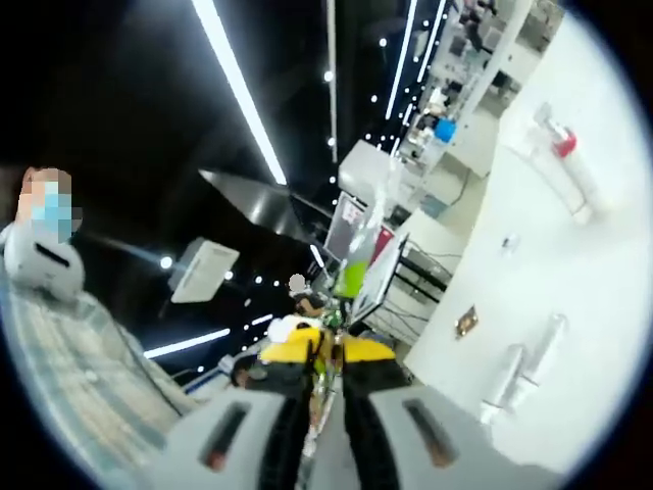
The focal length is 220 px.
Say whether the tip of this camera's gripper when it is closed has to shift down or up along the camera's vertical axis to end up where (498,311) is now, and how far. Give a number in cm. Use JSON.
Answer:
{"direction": "down", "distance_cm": 6.4}

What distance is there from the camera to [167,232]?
6.697ft

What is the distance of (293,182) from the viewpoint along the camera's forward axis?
3.926 m

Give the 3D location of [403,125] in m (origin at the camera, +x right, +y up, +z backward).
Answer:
(2.090, 3.241, -4.942)

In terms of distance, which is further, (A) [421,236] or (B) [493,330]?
(A) [421,236]

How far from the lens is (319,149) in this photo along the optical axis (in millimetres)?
3954

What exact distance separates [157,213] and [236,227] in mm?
1473

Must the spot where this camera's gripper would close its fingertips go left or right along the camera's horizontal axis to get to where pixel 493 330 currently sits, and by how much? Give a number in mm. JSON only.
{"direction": "right", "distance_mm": 267}

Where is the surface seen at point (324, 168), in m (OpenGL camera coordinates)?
(-0.049, 1.668, -4.592)

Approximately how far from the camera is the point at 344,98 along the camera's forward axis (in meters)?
3.390

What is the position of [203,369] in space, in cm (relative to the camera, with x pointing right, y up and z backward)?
(-338.8, -344.6, -438.6)

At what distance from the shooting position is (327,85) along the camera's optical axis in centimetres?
279.6

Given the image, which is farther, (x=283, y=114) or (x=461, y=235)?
(x=283, y=114)

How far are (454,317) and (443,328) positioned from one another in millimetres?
40

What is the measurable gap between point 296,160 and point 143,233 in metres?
2.755

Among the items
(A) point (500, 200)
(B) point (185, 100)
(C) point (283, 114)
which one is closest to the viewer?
(A) point (500, 200)

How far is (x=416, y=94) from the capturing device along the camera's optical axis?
14.870 ft

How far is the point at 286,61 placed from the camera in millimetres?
1924

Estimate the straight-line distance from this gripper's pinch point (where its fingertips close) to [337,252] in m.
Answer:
0.800

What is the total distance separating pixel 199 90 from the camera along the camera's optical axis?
4.520 feet

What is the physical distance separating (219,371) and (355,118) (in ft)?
23.932

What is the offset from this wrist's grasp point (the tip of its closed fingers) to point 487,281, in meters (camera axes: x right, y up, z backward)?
(0.329, -0.025, -0.229)

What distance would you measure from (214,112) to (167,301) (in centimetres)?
269.9

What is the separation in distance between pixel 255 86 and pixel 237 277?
3402 mm

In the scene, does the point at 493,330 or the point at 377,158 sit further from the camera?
the point at 377,158

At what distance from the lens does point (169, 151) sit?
5.087 ft

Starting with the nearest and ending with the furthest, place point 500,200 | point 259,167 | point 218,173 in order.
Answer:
point 500,200
point 218,173
point 259,167
